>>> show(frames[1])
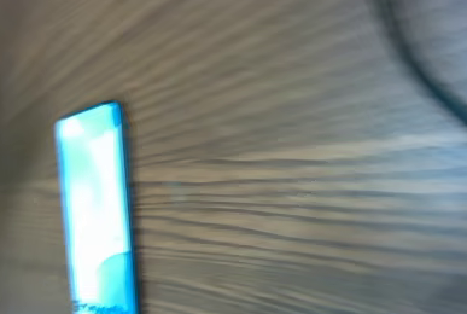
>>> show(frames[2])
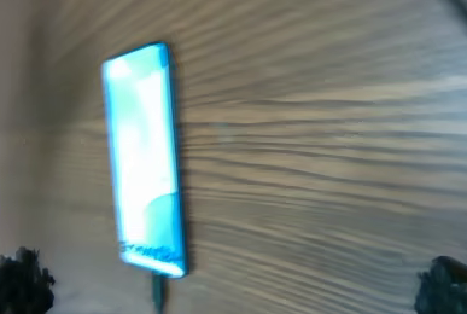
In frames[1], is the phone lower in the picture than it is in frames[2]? Yes
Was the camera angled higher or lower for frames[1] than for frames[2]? Higher
